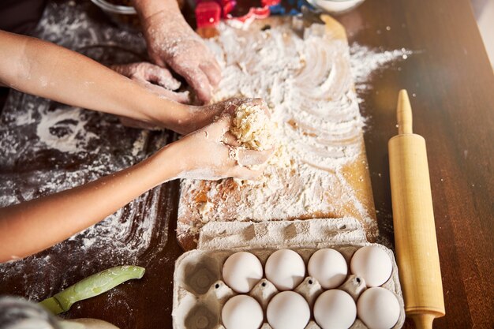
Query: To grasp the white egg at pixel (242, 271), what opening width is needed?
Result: Close to 1.9 inches.
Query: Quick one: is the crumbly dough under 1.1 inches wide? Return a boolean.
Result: False
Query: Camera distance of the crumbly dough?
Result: Close to 31.8 inches.
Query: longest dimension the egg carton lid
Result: About 8.7 inches.
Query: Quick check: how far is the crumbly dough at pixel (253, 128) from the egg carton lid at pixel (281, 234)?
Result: Roughly 5.8 inches in a straight line.
